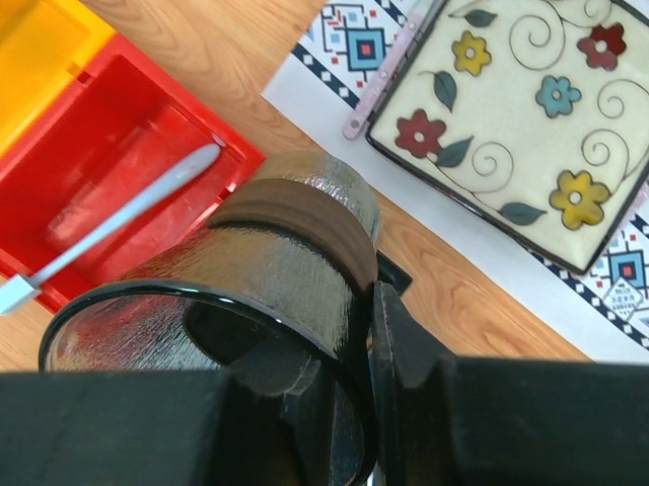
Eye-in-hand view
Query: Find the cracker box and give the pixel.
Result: I don't see the cracker box anywhere in the frame.
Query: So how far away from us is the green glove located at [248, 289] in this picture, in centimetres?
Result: I don't see any green glove in this image.
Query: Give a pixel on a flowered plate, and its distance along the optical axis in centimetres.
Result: [535, 111], 34.2 cm
